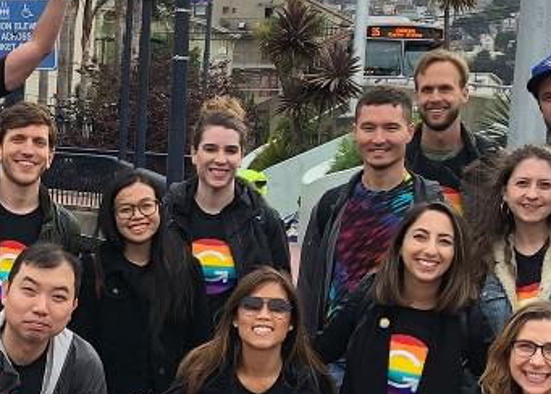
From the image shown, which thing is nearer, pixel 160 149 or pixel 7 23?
pixel 7 23

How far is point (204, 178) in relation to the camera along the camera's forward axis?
441 cm

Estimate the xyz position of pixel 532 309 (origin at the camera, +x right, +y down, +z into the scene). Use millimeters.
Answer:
(837, 365, 3389)

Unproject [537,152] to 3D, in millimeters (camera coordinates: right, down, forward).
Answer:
(948, -160, 3802)

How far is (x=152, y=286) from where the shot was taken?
4.14 metres

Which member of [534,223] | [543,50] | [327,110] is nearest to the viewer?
[534,223]

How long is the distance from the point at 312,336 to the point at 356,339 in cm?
34

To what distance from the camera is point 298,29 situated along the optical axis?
84.5 feet

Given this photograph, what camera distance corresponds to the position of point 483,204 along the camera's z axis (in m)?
3.88

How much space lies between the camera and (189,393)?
3.78m

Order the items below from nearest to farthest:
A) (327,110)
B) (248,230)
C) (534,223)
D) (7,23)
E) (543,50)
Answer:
1. (534,223)
2. (248,230)
3. (543,50)
4. (7,23)
5. (327,110)

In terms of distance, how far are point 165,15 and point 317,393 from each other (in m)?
51.2

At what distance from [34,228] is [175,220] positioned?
61cm

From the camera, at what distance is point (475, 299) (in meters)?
3.78

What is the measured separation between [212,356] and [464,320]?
3.04ft

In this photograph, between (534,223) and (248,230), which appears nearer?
(534,223)

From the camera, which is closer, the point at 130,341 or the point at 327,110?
the point at 130,341

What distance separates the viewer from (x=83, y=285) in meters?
4.13

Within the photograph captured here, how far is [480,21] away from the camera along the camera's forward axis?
7683cm

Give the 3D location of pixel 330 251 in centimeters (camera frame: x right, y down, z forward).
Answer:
(22, 22, 428)

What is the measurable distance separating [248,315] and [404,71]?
79.9ft

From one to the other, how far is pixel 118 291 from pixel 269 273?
70 centimetres

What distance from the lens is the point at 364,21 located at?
23.4 meters
